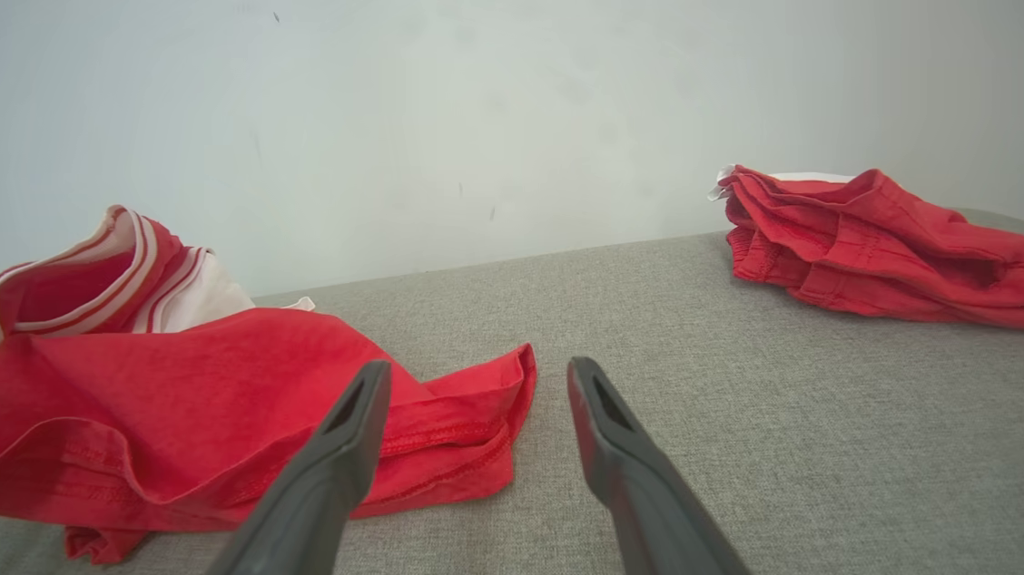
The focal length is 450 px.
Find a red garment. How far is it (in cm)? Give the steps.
Position in the image: (871, 252)
Opposite edges: (891, 316), (904, 190)
Apparent span = √((904 - 891)² + (316 - 190)²) = 127 px
Real span ≈ 6.1 cm
Depth = focal length × real span / apparent span = 450 × 6.1 / 127 = 21.6 cm
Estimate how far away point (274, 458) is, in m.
0.174
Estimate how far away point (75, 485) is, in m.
0.179
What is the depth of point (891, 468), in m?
0.159
